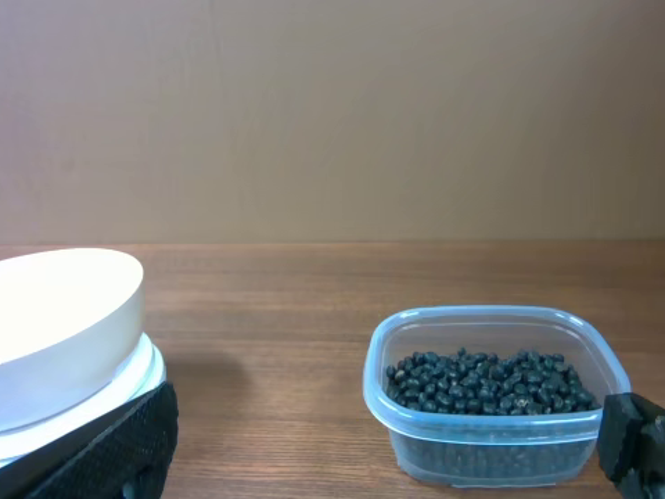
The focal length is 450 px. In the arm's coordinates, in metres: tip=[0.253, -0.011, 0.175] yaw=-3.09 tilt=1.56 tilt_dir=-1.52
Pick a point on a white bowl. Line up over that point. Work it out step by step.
White bowl: pixel (50, 304)
Going straight down, the gripper lands: below the image
Offset right in the image ≈ -0.298 m
Offset up in the image ≈ 0.252 m
Image right, in the arm's axes = (cos(yaw), sin(yaw)) = (cos(-3.09), sin(-3.09)) = (-0.999, -0.052)
Image up, in the arm's axes = (-sin(yaw), cos(yaw)) = (0.052, -0.999)
Move = offset right × image right + offset up × image up = -0.298 × (-0.999, -0.052) + 0.252 × (0.052, -0.999) = (0.311, -0.236) m
New position = tip + move = (0.253, -0.011) + (0.311, -0.236) = (0.564, -0.247) m
Distance to move = √(0.311² + (-0.236)²) = 0.390 m
Lined up before the move (within 0.02 m)? 0.390 ≥ 0.02, so no
